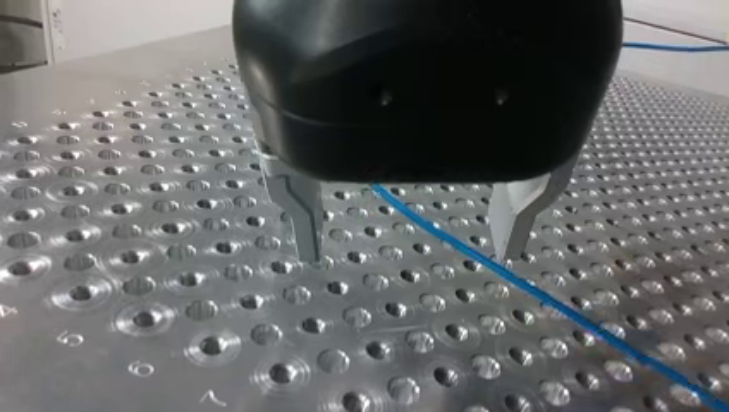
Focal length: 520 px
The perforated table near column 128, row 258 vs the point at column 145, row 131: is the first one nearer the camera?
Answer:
Yes
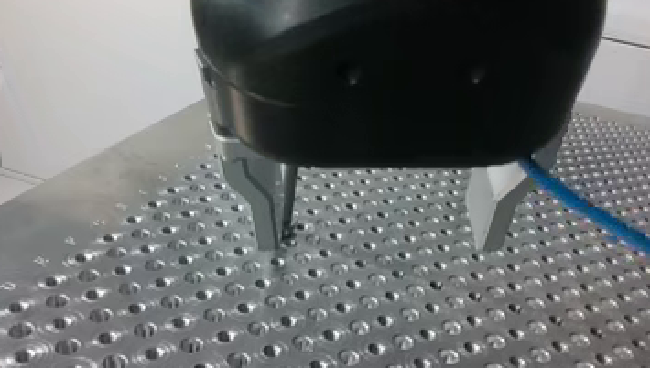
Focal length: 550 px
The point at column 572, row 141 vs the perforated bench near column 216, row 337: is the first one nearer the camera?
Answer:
No
